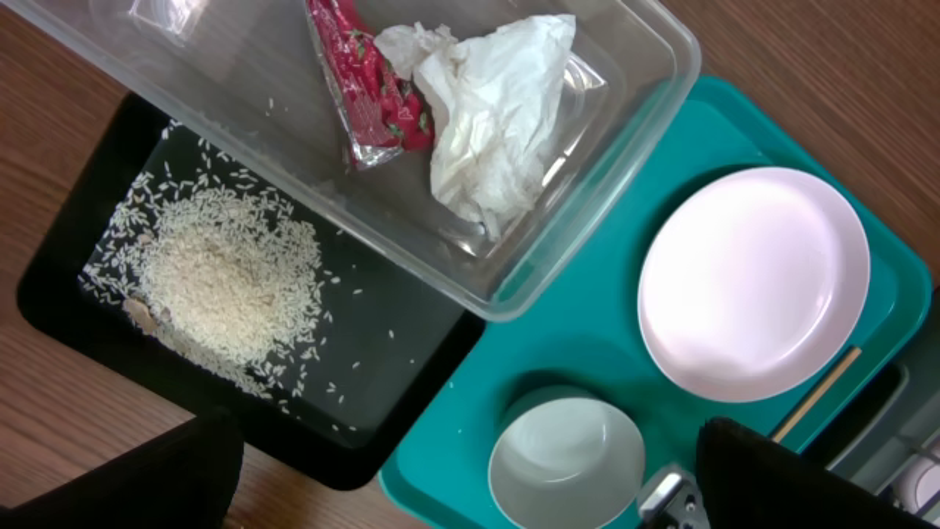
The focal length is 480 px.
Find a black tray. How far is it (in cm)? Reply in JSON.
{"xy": [341, 462], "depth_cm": 38.5}
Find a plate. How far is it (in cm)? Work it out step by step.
Location: (755, 274)
Endpoints: (664, 373), (842, 196)
Apparent size = sqrt((842 - 664)^2 + (373 - 196)^2) = 251 px
Real size: about 19.0 cm
Distance = focal length * real size / apparent size = 480 * 19.0 / 251 = 36.3 cm
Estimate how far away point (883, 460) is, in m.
0.369
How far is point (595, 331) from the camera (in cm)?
38.6
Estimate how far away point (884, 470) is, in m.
0.367
